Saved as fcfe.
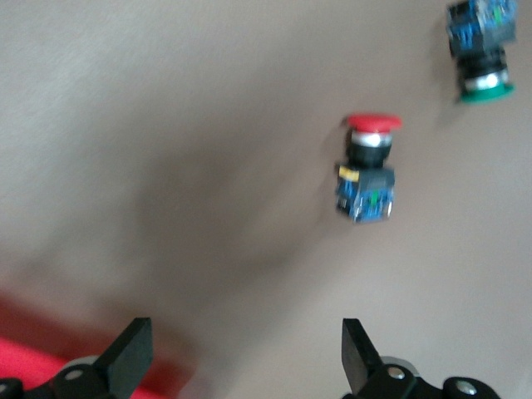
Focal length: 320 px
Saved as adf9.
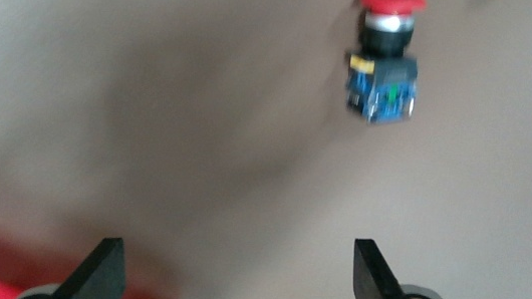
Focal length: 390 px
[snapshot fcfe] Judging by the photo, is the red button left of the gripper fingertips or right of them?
right
